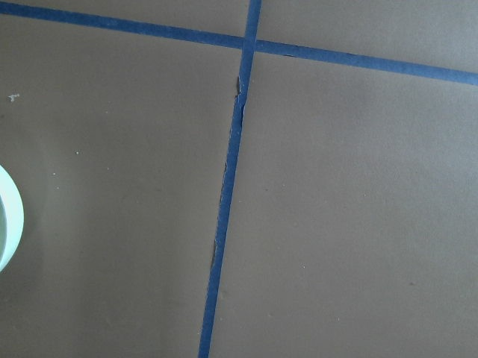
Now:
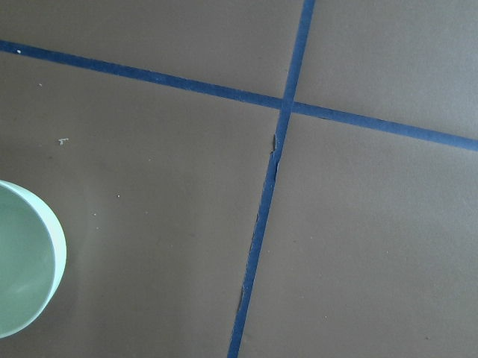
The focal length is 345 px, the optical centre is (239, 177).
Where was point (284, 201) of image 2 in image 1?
[253, 147]
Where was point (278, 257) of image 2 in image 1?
[251, 208]
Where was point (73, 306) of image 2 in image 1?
[40, 272]
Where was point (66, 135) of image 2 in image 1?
[16, 91]
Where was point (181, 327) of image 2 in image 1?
[154, 288]
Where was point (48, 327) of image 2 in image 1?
[16, 295]
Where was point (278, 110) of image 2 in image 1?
[240, 50]
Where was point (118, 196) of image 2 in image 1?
[77, 153]
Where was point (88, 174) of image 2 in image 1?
[43, 131]
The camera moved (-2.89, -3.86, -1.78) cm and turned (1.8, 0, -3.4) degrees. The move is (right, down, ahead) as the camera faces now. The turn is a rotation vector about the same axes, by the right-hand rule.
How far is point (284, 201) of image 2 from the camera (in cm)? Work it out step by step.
Match in image 1: (253, 147)
Lens distortion: small
Corrected for the turn = (253, 147) rotated by (-1.8, 0, 3.4) degrees = (254, 159)
Parallax in y = 159 - 201 = -42 px
Pixels from centre = 159 - 177 = -18 px
Depth = (focal length × move down - pixels from centre × move ahead) / parallax = (345 × (-3.86) - (-18) × (-1.78)) / (-42) = (-1331.7 - 32.04) / (-42) = -1363.74 / (-42) = 32.5 cm
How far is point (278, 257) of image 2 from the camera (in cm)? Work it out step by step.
Match in image 1: (251, 208)
Lens distortion: small
Corrected for the turn = (251, 208) rotated by (-1.8, 0, 3.4) degrees = (249, 220)
Parallax in y = 220 - 257 = -37 px
Pixels from centre = 220 - 177 = 43 px
Depth = (focal length × move down - pixels from centre × move ahead) / parallax = (345 × (-3.86) - 43 × (-1.78)) / (-37) = (-1331.7 - (-76.54)) / (-37) = -1255.16 / (-37) = 33.9 cm
